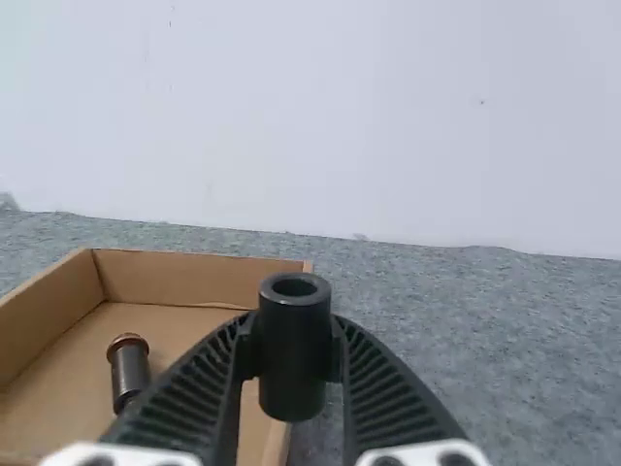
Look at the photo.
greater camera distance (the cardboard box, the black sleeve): cardboard box
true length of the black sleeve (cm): 3.9
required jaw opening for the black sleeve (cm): 2.0
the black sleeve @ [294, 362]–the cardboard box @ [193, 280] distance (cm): 19.5
